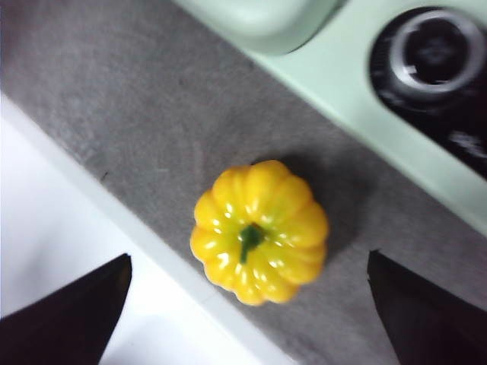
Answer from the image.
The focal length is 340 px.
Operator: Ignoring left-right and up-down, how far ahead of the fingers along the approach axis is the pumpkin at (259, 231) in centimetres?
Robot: 5.9 centimeters
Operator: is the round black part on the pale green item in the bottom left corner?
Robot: no, it's in the top right corner.
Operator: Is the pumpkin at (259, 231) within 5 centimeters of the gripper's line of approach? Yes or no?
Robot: yes
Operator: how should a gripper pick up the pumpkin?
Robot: gently, around its rounded sides
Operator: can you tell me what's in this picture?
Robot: a small yellow-orange pumpkin with a green stem sits on a gray surface, between a white edge and a pale green item with a round black part, with dark gripper tips at the bottom corners.
